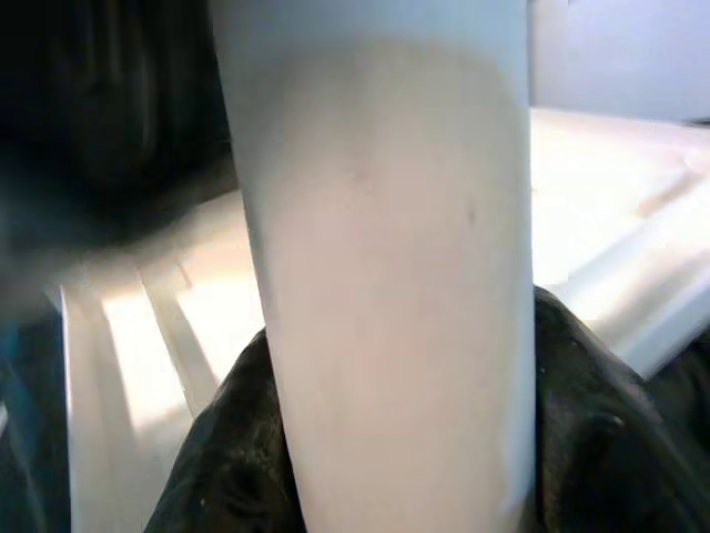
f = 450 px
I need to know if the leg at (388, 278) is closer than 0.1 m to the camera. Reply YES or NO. YES
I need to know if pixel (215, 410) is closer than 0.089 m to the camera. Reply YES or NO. YES
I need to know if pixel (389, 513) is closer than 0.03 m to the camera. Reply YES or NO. NO
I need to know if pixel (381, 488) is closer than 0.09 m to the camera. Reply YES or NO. YES
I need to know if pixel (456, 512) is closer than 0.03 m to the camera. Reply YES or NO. NO
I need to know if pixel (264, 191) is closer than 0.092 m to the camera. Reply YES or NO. YES
